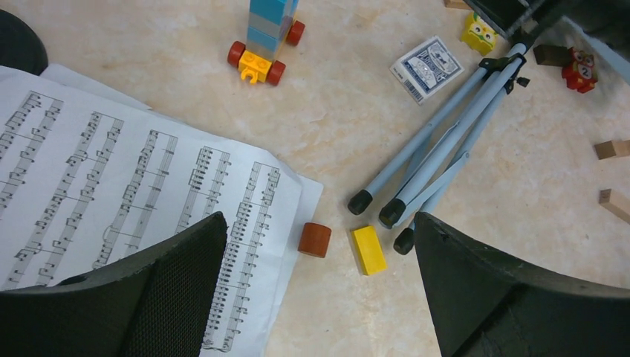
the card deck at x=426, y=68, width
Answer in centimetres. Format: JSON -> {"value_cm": 6.3}
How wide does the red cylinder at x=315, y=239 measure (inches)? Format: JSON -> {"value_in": 1.1}
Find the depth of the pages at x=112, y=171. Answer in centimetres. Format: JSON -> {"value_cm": 29.4}
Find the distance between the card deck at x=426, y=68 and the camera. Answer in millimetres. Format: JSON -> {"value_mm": 428}
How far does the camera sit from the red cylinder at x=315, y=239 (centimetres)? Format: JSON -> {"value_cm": 31.8}
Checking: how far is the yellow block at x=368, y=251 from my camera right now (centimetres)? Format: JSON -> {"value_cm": 34.8}
